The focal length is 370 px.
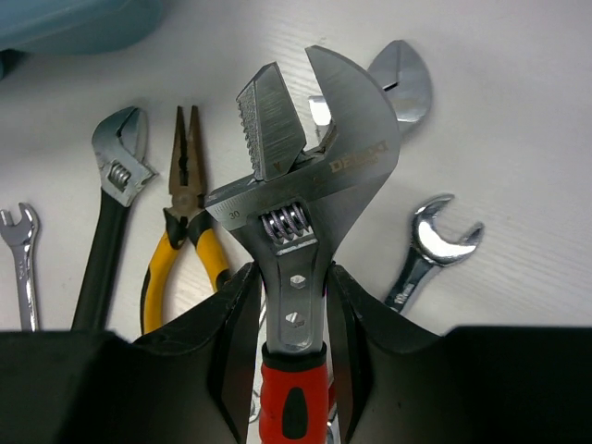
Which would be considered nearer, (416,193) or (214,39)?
(416,193)

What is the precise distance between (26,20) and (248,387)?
17.7cm

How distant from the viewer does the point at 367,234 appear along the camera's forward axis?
212 mm

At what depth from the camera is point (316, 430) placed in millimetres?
142

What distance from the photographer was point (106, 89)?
24.4cm

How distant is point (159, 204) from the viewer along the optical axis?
240mm

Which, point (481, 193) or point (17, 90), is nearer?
point (481, 193)

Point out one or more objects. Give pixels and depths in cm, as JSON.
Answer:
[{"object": "red-handled adjustable wrench", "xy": [305, 176], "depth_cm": 11.9}, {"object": "open-end wrench", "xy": [430, 250], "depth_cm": 20.3}]

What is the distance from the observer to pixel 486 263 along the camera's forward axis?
0.20m

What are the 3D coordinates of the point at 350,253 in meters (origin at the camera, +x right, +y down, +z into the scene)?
(0.034, 0.020, 0.215)

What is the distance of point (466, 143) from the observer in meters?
0.20

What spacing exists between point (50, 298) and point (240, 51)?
220 mm

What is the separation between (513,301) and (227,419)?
18.4 centimetres

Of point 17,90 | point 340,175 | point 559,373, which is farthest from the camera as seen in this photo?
point 17,90

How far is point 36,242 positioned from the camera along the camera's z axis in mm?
263

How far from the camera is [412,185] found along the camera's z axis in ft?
0.67

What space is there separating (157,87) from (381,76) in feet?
0.47

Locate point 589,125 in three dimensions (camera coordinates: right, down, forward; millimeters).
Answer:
(152, -49, 185)
